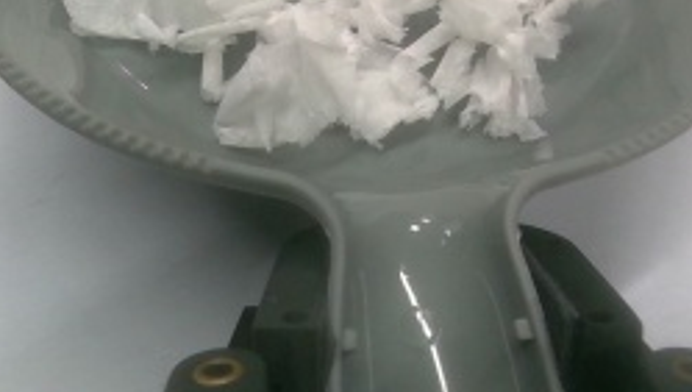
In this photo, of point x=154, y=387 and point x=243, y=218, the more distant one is point x=243, y=218.
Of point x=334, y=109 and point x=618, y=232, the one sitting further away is point x=618, y=232.
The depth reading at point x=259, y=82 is 10.9 centimetres.
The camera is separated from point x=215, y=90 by 11.2 centimetres.
